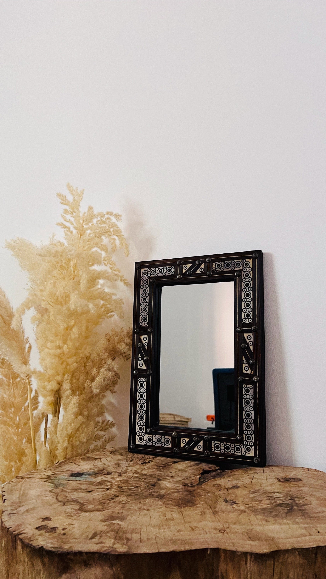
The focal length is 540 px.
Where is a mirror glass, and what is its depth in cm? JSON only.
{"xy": [197, 355], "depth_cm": 78.1}
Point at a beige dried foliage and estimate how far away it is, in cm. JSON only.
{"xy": [70, 288], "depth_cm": 81.1}
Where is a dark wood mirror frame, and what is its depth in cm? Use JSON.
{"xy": [244, 360], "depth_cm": 73.5}
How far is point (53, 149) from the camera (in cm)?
101.0
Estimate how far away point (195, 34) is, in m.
0.881
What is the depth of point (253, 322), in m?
0.739
